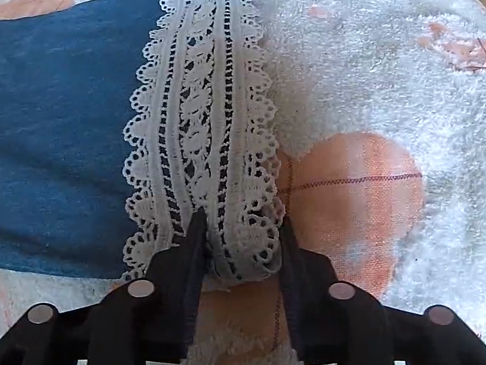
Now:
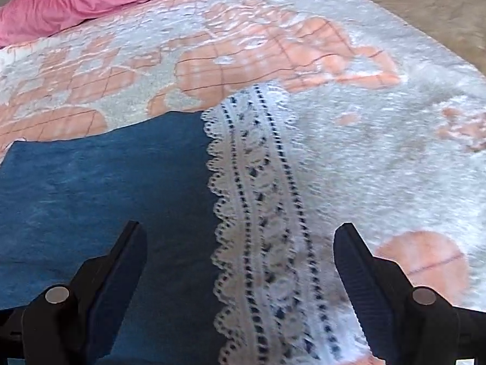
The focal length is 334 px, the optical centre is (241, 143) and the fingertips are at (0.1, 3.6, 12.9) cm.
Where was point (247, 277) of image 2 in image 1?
[162, 161]
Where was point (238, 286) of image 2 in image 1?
[151, 169]
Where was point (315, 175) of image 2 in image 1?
[260, 53]
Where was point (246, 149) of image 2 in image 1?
[194, 21]
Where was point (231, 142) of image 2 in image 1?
[182, 15]
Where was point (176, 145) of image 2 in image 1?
[128, 18]
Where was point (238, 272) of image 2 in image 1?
[152, 152]
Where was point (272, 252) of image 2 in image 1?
[190, 133]
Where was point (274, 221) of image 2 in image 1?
[197, 93]
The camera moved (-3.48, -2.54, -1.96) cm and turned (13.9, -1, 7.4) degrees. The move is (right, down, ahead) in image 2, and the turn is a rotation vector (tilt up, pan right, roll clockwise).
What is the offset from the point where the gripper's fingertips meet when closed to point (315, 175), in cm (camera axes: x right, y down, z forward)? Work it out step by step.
In image 1: (260, 53)
Lens distortion: small
Corrected for the turn = (260, 53) rotated by (-13.9, 1, -7.4) degrees = (259, 134)
Shift in x = 259 - 315 = -56 px
Pixels from centre = 259 - 241 = 18 px
Depth = (focal length × move right - pixels from centre × move ahead) / shift = (334 × (-3.48) - 18 × (-1.96)) / (-56) = (-1162.32 - (-35.28)) / (-56) = -1127.04 / (-56) = 20.1 cm
Right of the camera = (x - centre x) × depth / focal length = (315 - 241) × 20.1 / 334 = 4.5 cm
Down from the camera = (y - centre y) × depth / focal length = (175 - 143) × 20.1 / 334 = 1.9 cm
From the fingertips = (right, down, depth) - fingertips = (4.5, 1.9, 20.1) - (0.1, 3.6, 12.9) = (4.4, -1.7, 7.2) cm
Would closing now pinch that exact spot? no
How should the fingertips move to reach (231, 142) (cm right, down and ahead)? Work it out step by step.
In image 1: (182, 15)
Lens distortion: too large to triangulate
Estimated depth ≈ 23.4 cm
Right of the camera = (x - centre x) × depth / focal length = (231 - 241) × 23.4 / 334 = -0.7 cm
Down from the camera = (y - centre y) × depth / focal length = (142 - 143) × 23.4 / 334 = -0.1 cm
From the fingertips = (right, down, depth) - fingertips = (-0.7, -0.1, 23.4) - (0.1, 3.6, 12.9) = (-0.8, -3.7, 10.5) cm
Would closing now pinch that exact spot? no
